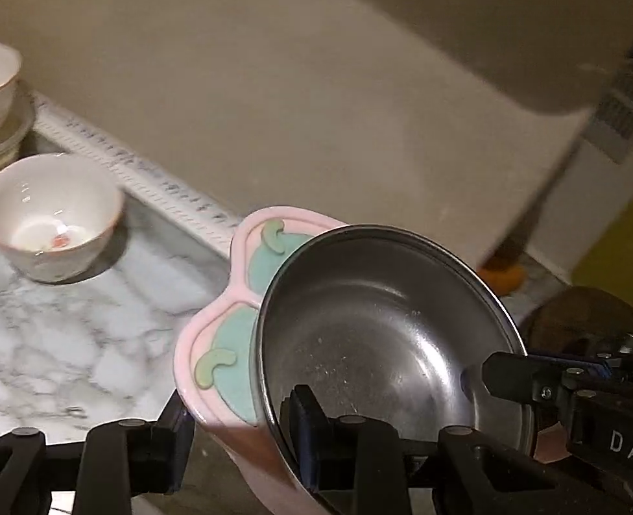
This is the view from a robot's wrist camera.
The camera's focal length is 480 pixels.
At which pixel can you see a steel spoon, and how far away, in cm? not visible
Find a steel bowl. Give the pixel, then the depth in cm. (x=384, y=350), 18.6 cm
